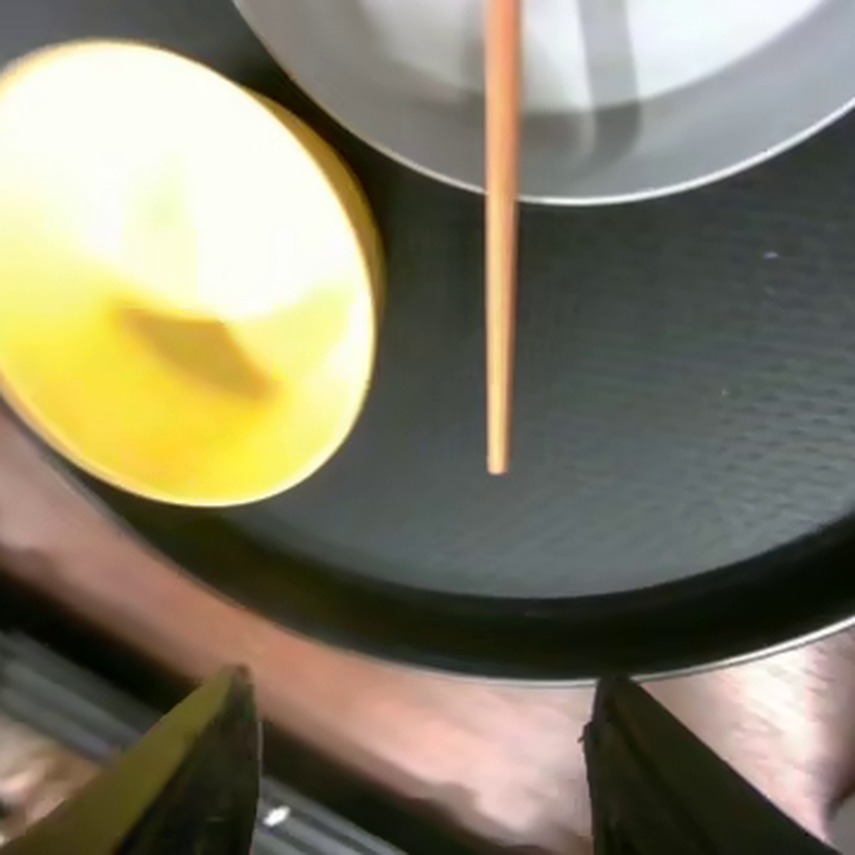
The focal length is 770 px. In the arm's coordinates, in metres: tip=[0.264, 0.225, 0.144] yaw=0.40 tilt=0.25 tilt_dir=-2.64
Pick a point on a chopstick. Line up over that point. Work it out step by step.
Chopstick: pixel (499, 238)
Going straight down, the gripper lands at: (548, 328)
Gap right in the image ≈ -0.012 m
Gap up in the image ≈ 0.030 m
Image right, in the arm's axes = (cos(yaw), sin(yaw)) = (cos(0.40), sin(0.40)) = (0.921, 0.389)
Image up, in the arm's axes = (-sin(yaw), cos(yaw)) = (-0.389, 0.921)
Move = gap right × image right + gap up × image up = -0.012 × (0.921, 0.389) + 0.030 × (-0.389, 0.921) = (-0.023, 0.023) m
Goal = tip + move = (0.264, 0.225) + (-0.023, 0.023) = (0.241, 0.248) m
Distance to move = √((-0.023)² + 0.023²) = 0.033 m
Lined up before moving (within 0.02 m)? 0.033 ≥ 0.02, so no
